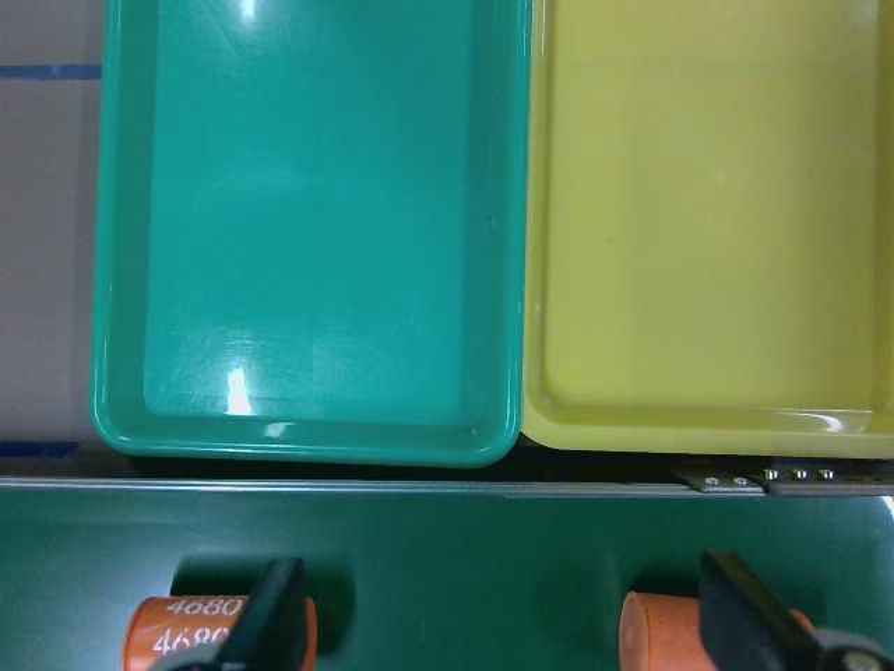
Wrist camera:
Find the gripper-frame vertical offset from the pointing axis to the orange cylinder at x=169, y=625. down 4in
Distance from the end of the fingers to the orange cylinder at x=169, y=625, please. 8in
